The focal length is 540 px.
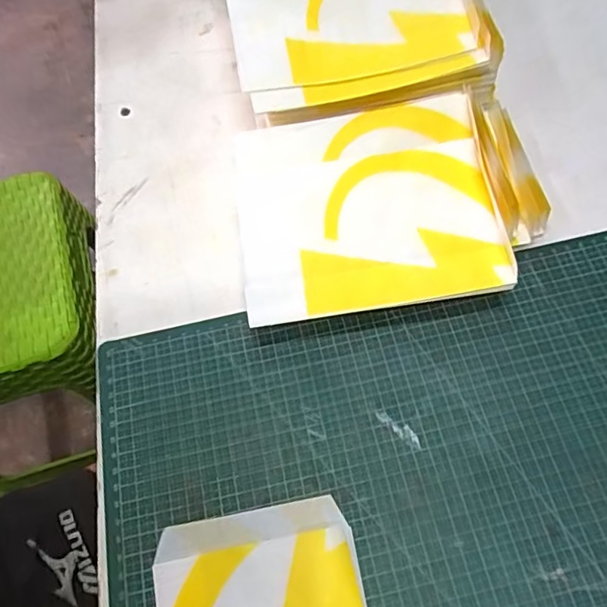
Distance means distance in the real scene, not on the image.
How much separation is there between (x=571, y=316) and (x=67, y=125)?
1.340 m

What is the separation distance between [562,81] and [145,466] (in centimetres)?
45.3

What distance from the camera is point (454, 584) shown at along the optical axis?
0.976 ft

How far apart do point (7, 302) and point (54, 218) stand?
124 mm

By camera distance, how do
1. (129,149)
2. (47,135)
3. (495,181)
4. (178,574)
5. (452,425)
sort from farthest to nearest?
(47,135)
(129,149)
(495,181)
(452,425)
(178,574)

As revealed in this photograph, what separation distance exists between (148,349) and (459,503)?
0.222 metres

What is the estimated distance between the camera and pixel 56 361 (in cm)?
61.8

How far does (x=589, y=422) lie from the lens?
0.335 metres

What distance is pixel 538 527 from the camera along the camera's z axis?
1.007ft

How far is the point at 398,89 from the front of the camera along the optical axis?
40.1 centimetres

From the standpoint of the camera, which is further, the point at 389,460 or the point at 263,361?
the point at 263,361

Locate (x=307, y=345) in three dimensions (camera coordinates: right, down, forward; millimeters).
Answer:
(3, 28, 367)

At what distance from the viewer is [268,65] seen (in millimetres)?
404

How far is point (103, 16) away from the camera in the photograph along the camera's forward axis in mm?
539

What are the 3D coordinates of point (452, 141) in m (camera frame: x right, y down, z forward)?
(0.106, -0.116, 0.387)

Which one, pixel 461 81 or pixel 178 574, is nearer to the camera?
pixel 178 574

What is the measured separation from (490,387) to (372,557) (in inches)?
5.08

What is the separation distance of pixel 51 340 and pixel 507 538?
0.505 meters

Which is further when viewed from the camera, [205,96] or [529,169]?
[205,96]

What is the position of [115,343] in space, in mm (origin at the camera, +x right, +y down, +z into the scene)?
(-130, 27, 375)

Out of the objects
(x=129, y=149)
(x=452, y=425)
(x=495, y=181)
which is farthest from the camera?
(x=129, y=149)

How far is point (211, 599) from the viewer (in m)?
0.299

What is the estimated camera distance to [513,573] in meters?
0.298
